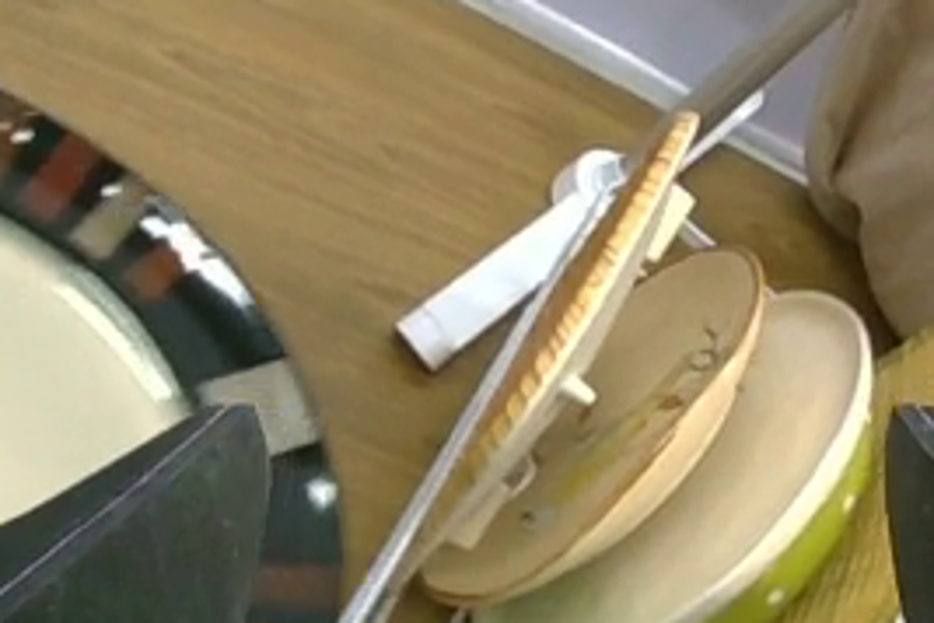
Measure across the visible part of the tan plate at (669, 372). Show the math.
True size ≈ 17.1 cm
Edges: (499, 596), (754, 259)
Apparent size = √((754 − 499)² + (596 − 259)²) = 423 px
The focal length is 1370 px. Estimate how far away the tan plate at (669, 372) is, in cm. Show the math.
Depth = focal length × true size ÷ apparent size = 1370 × 17.1 ÷ 423 = 55.4 cm
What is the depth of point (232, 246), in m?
0.663
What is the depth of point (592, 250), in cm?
49.6
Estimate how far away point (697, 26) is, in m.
0.907
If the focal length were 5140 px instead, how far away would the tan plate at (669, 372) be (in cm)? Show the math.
Depth = focal length × true size ÷ apparent size = 5140 × 17.1 ÷ 423 = 207.8 cm
